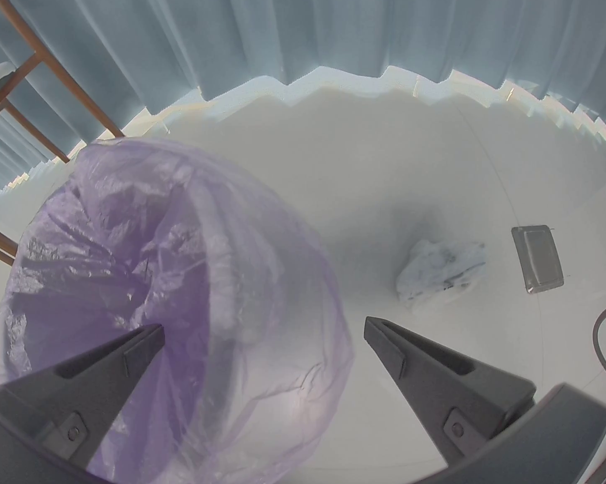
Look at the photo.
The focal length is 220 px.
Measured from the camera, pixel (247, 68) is 470 mm away.
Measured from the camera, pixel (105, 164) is 92 mm away.
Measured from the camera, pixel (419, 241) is 314 mm away.
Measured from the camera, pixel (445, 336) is 269 mm away.
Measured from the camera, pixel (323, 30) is 392 mm away.
